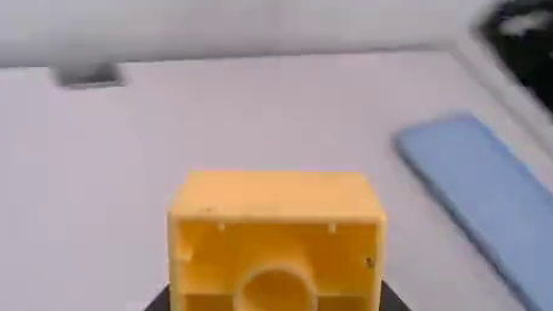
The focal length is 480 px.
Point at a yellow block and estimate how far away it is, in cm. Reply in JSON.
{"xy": [277, 253], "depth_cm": 7.2}
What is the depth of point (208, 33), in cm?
55.8
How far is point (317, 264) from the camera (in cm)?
7.3
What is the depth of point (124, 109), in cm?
44.5
